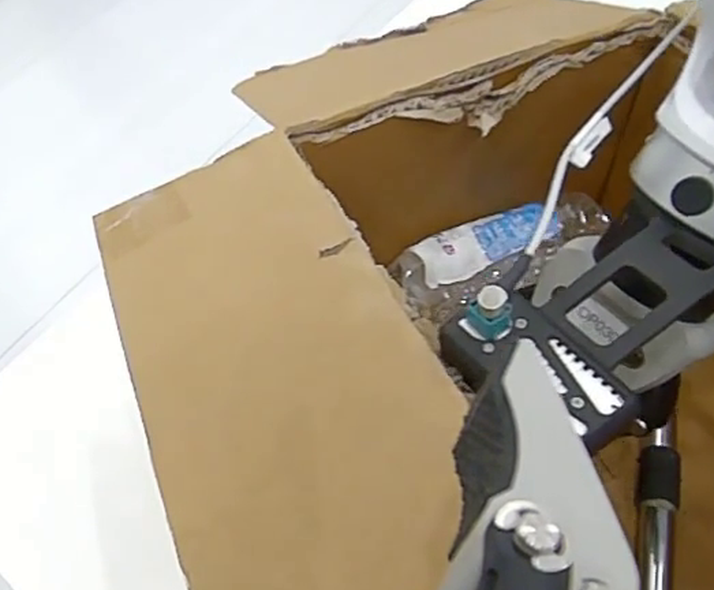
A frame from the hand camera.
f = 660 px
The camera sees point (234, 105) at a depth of 171.0 centimeters.
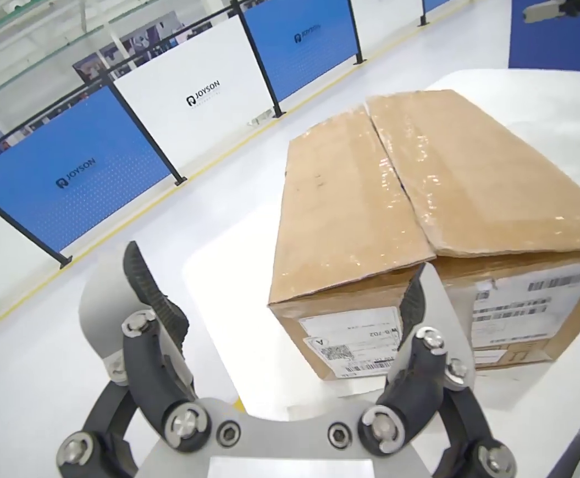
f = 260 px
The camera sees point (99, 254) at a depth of 228.7 centimeters.
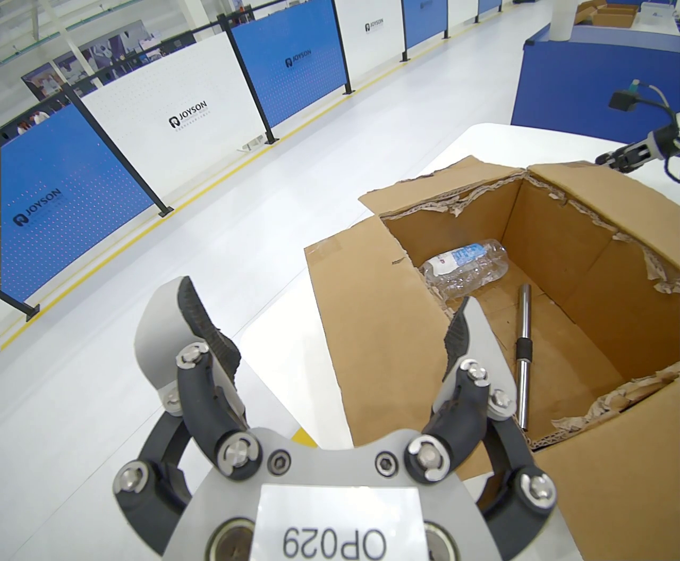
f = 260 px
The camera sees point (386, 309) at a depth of 25.9 centimeters.
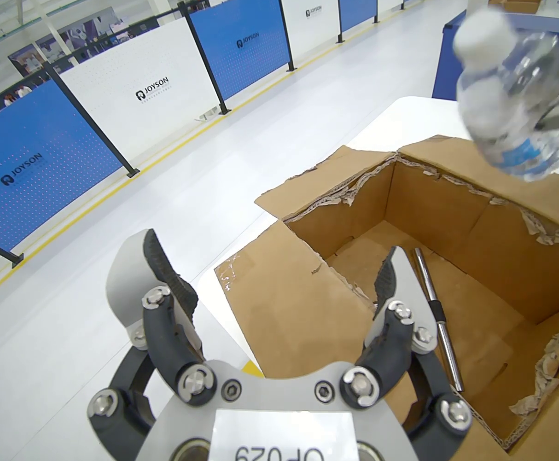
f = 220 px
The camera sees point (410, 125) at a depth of 68.8 centimeters.
